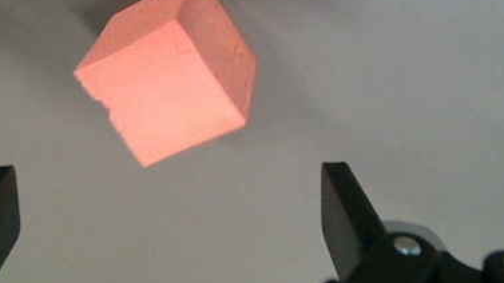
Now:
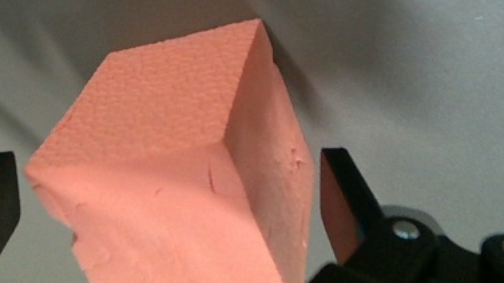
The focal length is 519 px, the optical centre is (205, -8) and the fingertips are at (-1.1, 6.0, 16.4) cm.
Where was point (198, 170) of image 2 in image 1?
[168, 40]
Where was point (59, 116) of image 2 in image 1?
[89, 49]
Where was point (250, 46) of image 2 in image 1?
out of view
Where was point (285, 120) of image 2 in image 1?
[227, 28]
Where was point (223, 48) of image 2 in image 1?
out of view
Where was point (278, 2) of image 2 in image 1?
out of view
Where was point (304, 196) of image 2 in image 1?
[249, 72]
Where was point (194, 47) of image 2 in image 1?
out of view
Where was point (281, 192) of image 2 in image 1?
[226, 62]
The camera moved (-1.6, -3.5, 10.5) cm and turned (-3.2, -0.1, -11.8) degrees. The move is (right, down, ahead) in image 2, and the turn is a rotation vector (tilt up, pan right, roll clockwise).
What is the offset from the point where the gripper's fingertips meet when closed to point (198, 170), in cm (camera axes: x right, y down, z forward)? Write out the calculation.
In image 1: (168, 40)
Lens distortion: small
Corrected for the turn = (168, 40) rotated by (3.2, 0.1, 11.8) degrees = (163, 3)
Parallax in y = 3 - 170 = -167 px
Pixels from centre = 3 - (-8) = 11 px
Depth = (focal length · move down - pixels from centre · move ahead) / parallax = (519 · (-3.5) - 11 · 10.5) / (-167) = (-1816.5 - 115.5) / (-167) = -1932 / (-167) = 11.6 cm
Right of the camera = (x - centre x) · depth / focal length = (198 - 205) · 11.6 / 519 = -0.2 cm
Down from the camera = (y - centre y) · depth / focal length = (170 - (-8)) · 11.6 / 519 = 4.0 cm
From the fingertips = (right, down, depth) - fingertips = (-0.2, 4.0, 11.6) - (-1.1, 6.0, 16.4) = (0.9, -2.0, -4.8) cm
If I closed now, would that point be between the fingertips? no
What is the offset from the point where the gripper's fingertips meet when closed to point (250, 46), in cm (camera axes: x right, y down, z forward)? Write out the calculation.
In image 1: out of view, so can't triangulate
Depth by eye ≈ 15.6 cm
Right of the camera = (x - centre x) · depth / focal length = (250 - 205) · 15.6 / 519 = 1.4 cm
Down from the camera = (y - centre y) · depth / focal length = (46 - (-8)) · 15.6 / 519 = 1.6 cm
From the fingertips = (right, down, depth) - fingertips = (1.4, 1.6, 15.6) - (-1.1, 6.0, 16.4) = (2.5, -4.4, -0.8) cm
If I closed now, would that point be between the fingertips? no
